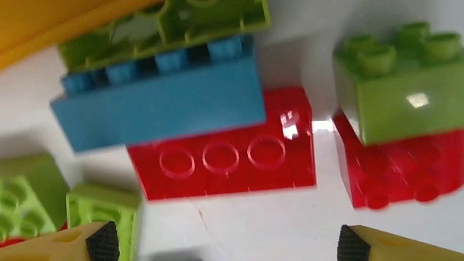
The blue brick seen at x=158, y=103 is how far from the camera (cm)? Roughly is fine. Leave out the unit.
9

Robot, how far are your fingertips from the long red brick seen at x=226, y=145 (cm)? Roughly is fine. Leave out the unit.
3

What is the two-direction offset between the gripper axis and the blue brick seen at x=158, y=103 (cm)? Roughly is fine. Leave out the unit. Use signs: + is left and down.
(2, -4)

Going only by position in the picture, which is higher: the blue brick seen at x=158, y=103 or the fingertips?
the blue brick seen at x=158, y=103

